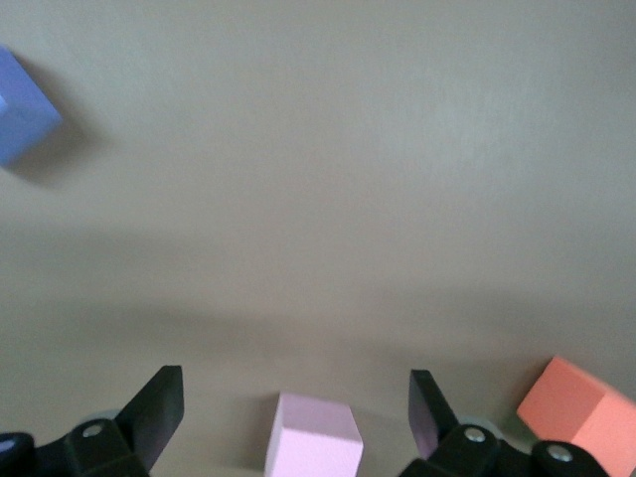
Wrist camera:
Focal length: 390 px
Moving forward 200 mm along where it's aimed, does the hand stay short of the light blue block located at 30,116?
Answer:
nope
